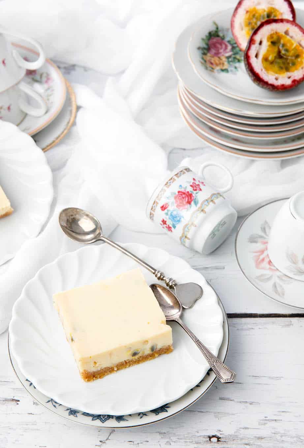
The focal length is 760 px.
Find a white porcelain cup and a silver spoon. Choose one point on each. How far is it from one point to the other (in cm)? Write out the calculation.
White porcelain cup: pixel (193, 208), depth ≈ 57.1 cm
Silver spoon: pixel (92, 234), depth ≈ 59.0 cm
Gap in the image plane ≈ 8.0 cm
Depth gap = 59.0 − 57.1 = 1.9 cm
Distance = √(gap in the image plane² + depth gap²) = √(8.0² + 1.9²) = 8.2 cm
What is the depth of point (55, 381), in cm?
49.6
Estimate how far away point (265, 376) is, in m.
0.518
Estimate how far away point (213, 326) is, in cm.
52.0
